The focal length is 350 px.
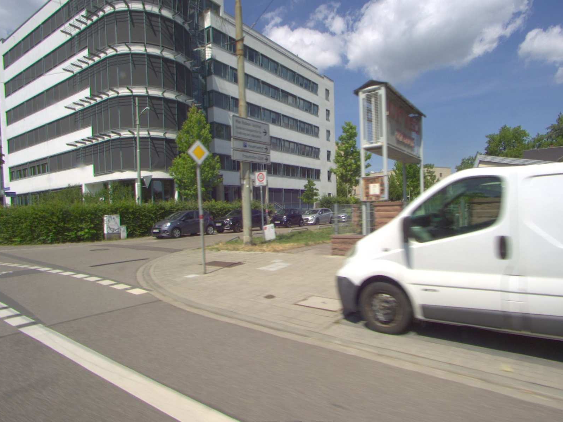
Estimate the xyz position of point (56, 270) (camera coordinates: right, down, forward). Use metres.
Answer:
(-6.04, 1.56, 9.51)

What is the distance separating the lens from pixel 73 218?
18639 millimetres

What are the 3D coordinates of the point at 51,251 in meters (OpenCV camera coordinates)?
(-9.62, 1.63, 14.82)

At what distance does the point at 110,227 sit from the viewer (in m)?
19.4

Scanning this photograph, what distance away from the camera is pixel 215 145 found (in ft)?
117

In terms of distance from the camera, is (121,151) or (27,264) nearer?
(27,264)

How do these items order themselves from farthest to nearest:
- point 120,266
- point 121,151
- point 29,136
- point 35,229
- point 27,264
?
point 29,136 > point 121,151 > point 35,229 > point 27,264 > point 120,266

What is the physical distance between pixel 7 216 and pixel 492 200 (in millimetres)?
22345

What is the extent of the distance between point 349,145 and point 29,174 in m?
36.4

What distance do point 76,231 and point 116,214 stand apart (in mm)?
2081

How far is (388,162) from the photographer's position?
930 centimetres

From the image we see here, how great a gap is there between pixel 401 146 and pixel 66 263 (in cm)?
1116

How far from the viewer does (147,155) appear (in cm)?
2726

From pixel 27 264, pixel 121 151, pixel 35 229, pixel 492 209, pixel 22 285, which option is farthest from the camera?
pixel 121 151

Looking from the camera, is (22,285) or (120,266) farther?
(120,266)

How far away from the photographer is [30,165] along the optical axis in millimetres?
38064

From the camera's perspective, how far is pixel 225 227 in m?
21.9

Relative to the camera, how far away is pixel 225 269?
28.7 ft

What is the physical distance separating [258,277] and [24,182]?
4242cm

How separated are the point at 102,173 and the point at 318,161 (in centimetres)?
3106

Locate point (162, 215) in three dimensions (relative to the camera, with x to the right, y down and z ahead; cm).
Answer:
(-735, 24, 2173)

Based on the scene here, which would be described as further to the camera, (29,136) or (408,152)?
(29,136)

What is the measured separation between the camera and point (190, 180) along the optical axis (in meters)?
25.8
